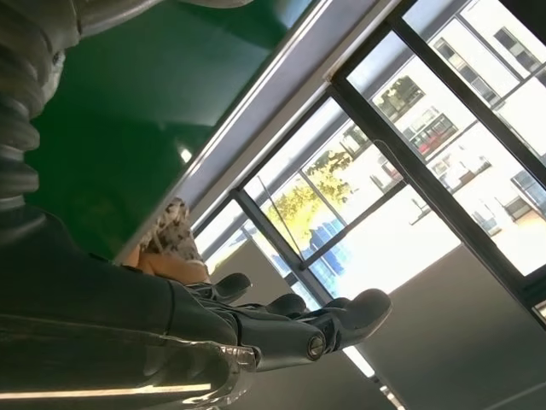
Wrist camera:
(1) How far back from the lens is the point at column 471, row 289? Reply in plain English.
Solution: The point at column 471, row 289 appears at a camera distance of 290.3 cm.
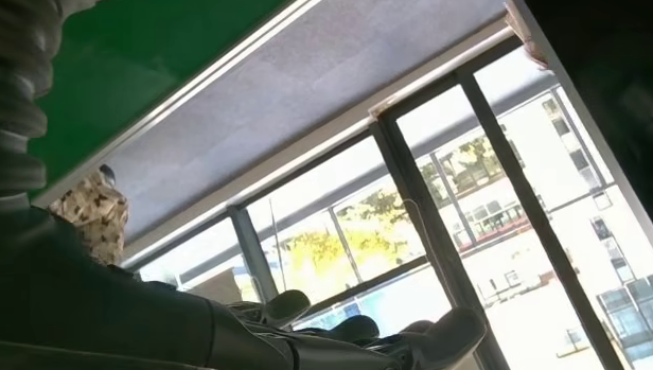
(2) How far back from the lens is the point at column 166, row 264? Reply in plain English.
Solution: The point at column 166, row 264 appears at a camera distance of 421.1 cm.
